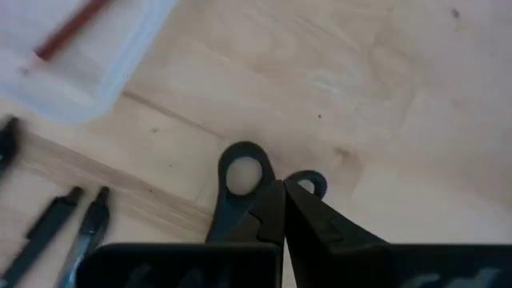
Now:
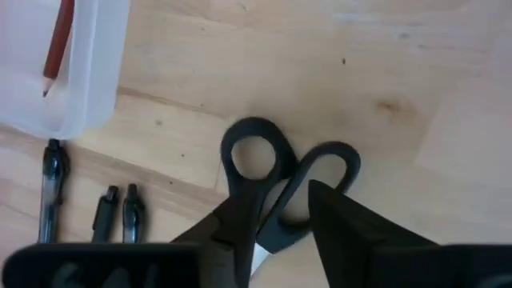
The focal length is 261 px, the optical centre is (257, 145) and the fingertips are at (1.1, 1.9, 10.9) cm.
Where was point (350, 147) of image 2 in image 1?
[321, 175]
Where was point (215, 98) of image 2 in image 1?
[214, 120]
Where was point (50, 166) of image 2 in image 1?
out of view
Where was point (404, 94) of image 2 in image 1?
[352, 146]
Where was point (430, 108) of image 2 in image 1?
[366, 159]
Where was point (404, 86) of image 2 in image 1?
[352, 141]
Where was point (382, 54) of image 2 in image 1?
[341, 117]
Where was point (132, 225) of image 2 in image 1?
[90, 232]
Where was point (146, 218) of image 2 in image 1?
[108, 225]
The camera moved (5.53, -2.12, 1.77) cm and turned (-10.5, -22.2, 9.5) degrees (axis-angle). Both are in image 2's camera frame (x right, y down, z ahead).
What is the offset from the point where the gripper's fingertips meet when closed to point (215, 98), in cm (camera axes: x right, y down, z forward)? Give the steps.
In image 1: (214, 120)
Lens distortion: small
Without the rotation = (214, 120) rotated by (10.5, 22.2, -9.5) degrees = (309, 69)
Disparity in x = 309 − 215 = 94 px
Pixels from centre = 309 − 257 = 52 px
Depth = (focal length × move right − pixels from centre × move ahead) ÷ disparity = (261 × 5.53 − 52 × 1.77) ÷ 94 = (1443.33 − 92.04) ÷ 94 = 1351.29 ÷ 94 = 14.4 cm
Right of the camera = (x − centre x) × depth ÷ focal length = (215 − 257) × 14.4 ÷ 261 = -2.3 cm
Down from the camera = (y − centre y) × depth ÷ focal length = (98 − 145) × 14.4 ÷ 261 = -2.6 cm
From the fingertips = (right, down, depth) − fingertips = (-2.3, -2.6, 14.4) − (1.1, 1.9, 10.9) = (-3.4, -4.5, 3.5) cm
Between the fingers? no
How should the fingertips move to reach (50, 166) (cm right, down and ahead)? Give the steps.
In image 1: out of view, so can't triangulate
Estimated depth ≈ 17.3 cm
Right of the camera ≈ -13.9 cm
Down from the camera ≈ 1.4 cm
From the fingertips = (right, down, depth) − fingertips = (-13.9, 1.4, 17.3) − (1.1, 1.9, 10.9) = (-15.0, -0.5, 6.4) cm
Between the fingers? no
